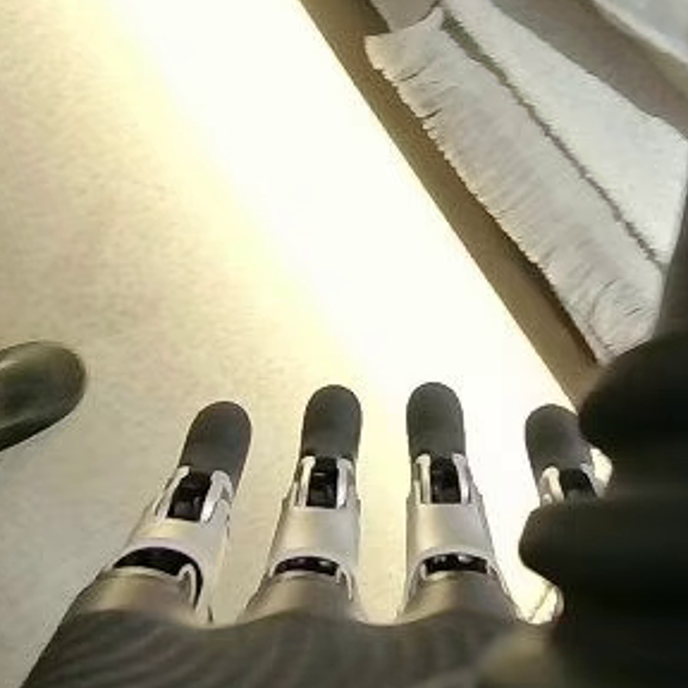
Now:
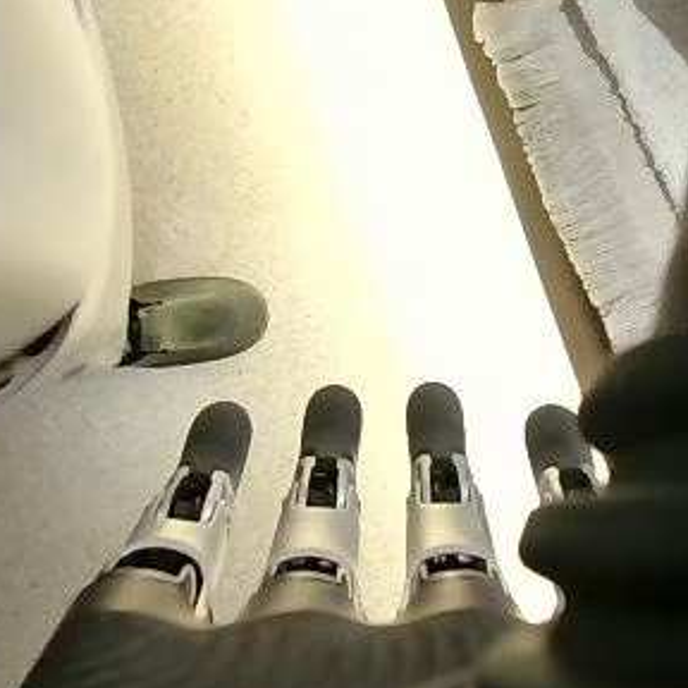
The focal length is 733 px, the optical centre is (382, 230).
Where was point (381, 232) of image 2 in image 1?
[313, 266]
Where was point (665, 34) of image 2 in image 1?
[530, 29]
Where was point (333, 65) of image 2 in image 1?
[230, 126]
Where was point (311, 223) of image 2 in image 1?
[248, 273]
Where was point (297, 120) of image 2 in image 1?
[210, 183]
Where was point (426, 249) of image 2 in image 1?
[357, 270]
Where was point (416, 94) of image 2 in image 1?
[311, 135]
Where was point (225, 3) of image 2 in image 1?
[114, 91]
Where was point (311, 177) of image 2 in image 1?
[237, 232]
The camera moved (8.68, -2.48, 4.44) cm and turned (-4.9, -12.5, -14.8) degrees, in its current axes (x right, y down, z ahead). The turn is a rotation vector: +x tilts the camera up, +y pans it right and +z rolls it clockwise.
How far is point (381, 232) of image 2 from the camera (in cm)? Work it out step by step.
Same point in image 1: (313, 266)
Lens distortion: small
Without the rotation = (313, 266) rotated by (4.9, 12.5, 14.8) degrees = (473, 206)
Shift in x = 473 - 381 = 92 px
Pixels from centre = 473 - 382 = 91 px
Depth = (focal length * move right - pixels from centre * move ahead) / shift = (733 * 8.68 - 91 * 4.44) / 92 = (6362.44 - 404.04) / 92 = 5958.4 / 92 = 64.8 cm
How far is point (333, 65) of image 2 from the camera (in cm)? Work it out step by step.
Same point in image 1: (230, 126)
Lens distortion: small
Without the rotation = (230, 126) rotated by (4.9, 12.5, 14.8) degrees = (429, 49)
Shift in x = 429 - 333 = 96 px
Pixels from centre = 429 - 382 = 47 px
Depth = (focal length * move right - pixels from centre * move ahead) / shift = (733 * 8.68 - 47 * 4.44) / 96 = (6362.44 - 208.68) / 96 = 6153.76 / 96 = 64.1 cm
